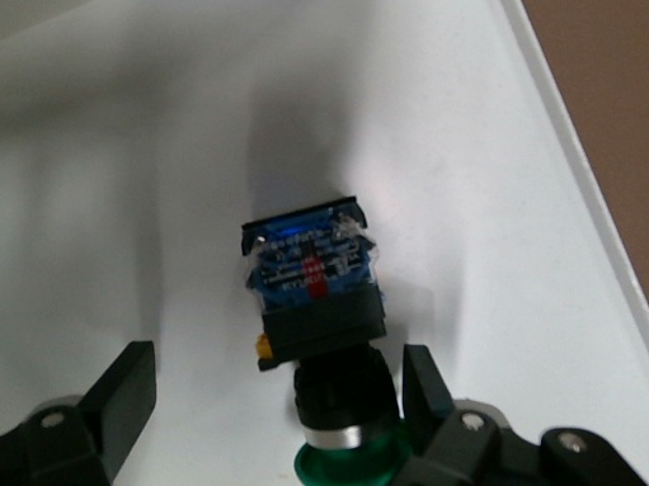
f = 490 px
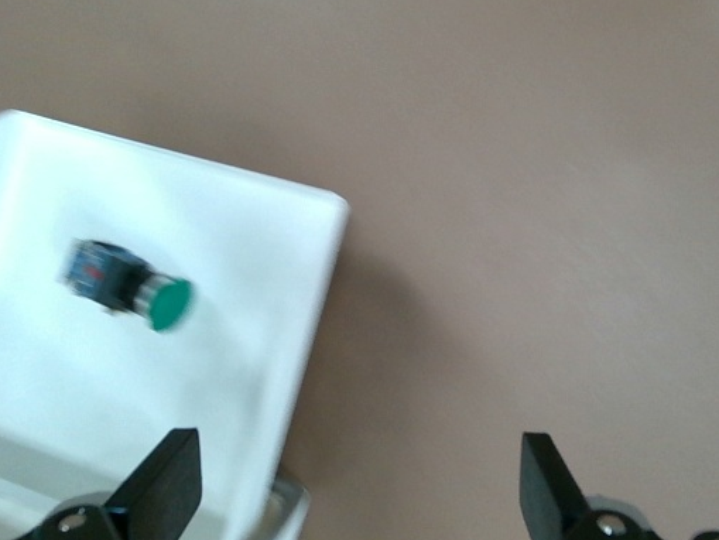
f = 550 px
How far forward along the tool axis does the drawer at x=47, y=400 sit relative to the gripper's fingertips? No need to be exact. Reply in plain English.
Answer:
Around 9in to go.
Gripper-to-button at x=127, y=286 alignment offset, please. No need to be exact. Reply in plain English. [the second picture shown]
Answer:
You'd go 7in to the left and 0in up.
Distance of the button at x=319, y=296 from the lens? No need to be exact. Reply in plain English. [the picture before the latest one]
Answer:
The depth is 5in.
